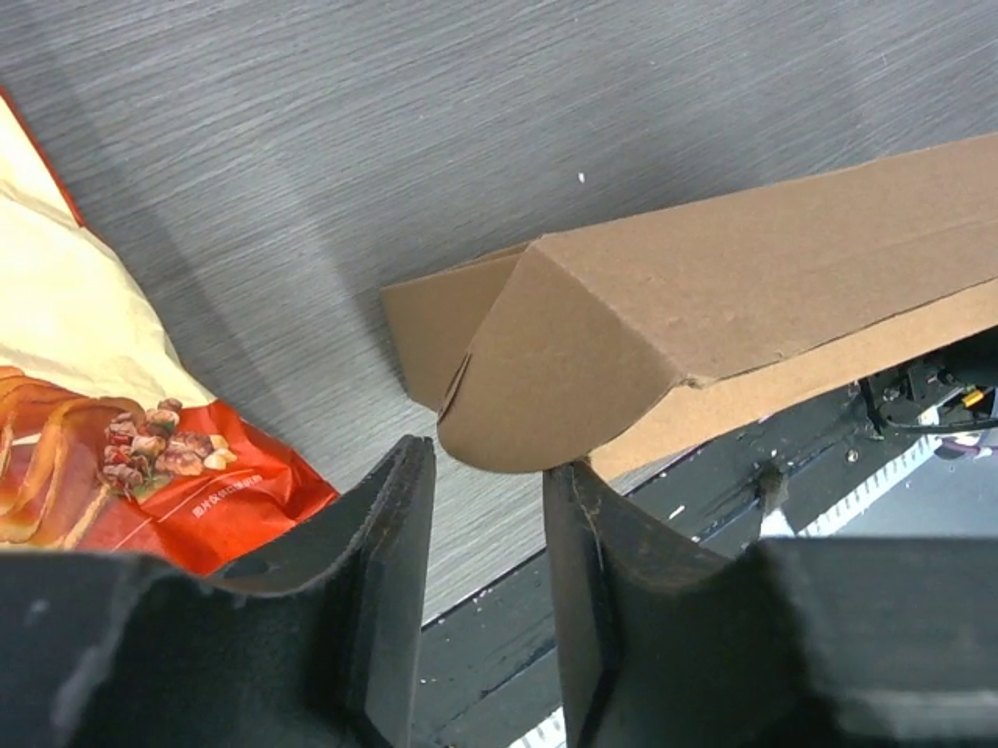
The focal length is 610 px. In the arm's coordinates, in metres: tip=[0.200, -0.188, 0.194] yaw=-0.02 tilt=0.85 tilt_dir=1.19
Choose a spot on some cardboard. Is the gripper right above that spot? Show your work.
Cardboard: pixel (626, 342)
Going straight down, the gripper lands at: (486, 452)
Offset right in the image ≈ 0.015 m
Offset up in the image ≈ 0.027 m
Image right, in the arm's axes = (cos(yaw), sin(yaw)) = (cos(-0.02), sin(-0.02)) = (1.000, -0.020)
Image up, in the arm's axes = (-sin(yaw), cos(yaw)) = (0.020, 1.000)
Move = offset right · image right + offset up · image up = 0.015 · (1.000, -0.020) + 0.027 · (0.020, 1.000) = (0.016, 0.027) m
Goal = tip + move = (0.200, -0.188) + (0.016, 0.027) = (0.216, -0.161) m
Length of the move = √(0.016² + 0.027²) = 0.031 m
Lined up (within 0.02 m)? 0.031 ≥ 0.02, so no
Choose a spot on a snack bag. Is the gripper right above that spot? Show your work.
Snack bag: pixel (122, 458)
Going straight down, the gripper lands at: (486, 452)
Offset right in the image ≈ -0.103 m
Offset up in the image ≈ -0.027 m
Image right, in the arm's axes = (cos(yaw), sin(yaw)) = (cos(-0.02), sin(-0.02)) = (1.000, -0.020)
Image up, in the arm's axes = (-sin(yaw), cos(yaw)) = (0.020, 1.000)
Move = offset right · image right + offset up · image up = -0.103 · (1.000, -0.020) + (-0.027) · (0.020, 1.000) = (-0.104, -0.025) m
Goal = tip + move = (0.200, -0.188) + (-0.104, -0.025) = (0.096, -0.213) m
Length of the move = √((-0.104)² + (-0.025)²) = 0.107 m
Lined up (within 0.02 m)? 0.107 ≥ 0.02, so no
